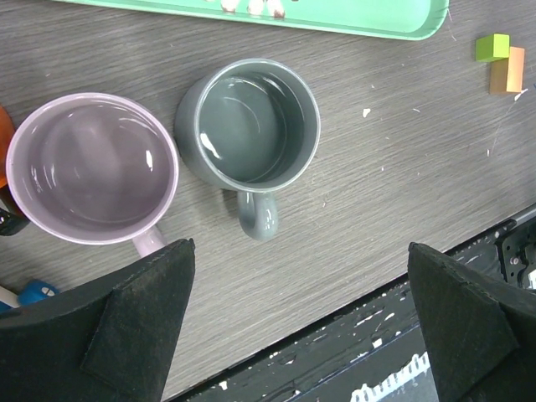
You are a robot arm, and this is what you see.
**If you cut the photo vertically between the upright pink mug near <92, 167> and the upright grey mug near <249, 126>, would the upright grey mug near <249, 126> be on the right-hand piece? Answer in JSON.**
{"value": "yes"}

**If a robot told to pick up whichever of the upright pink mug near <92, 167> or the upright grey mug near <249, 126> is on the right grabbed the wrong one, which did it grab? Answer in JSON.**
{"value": "the upright pink mug"}

